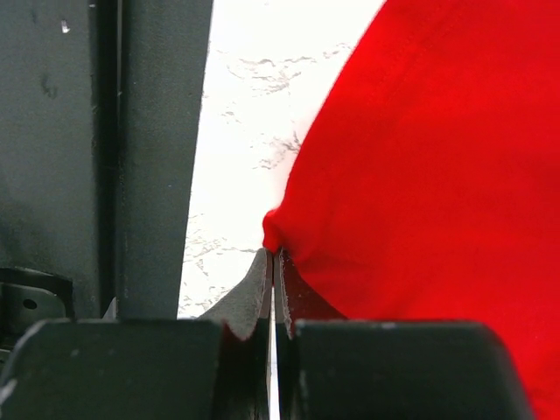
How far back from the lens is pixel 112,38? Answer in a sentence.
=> Seen from the camera, pixel 112,38 lies at a depth of 11.6 cm.
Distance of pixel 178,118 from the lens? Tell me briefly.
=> The depth at pixel 178,118 is 12.9 cm.
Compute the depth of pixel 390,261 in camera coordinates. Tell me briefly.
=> Along the camera's viewing axis, pixel 390,261 is 14.5 cm out.
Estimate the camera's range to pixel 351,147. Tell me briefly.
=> Measured from the camera, pixel 351,147 is 12.6 cm away.
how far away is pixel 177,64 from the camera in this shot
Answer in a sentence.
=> The estimated depth of pixel 177,64 from the camera is 12.0 cm.
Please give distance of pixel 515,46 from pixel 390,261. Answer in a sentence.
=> Pixel 390,261 lies at a distance from pixel 515,46 of about 8.7 cm.
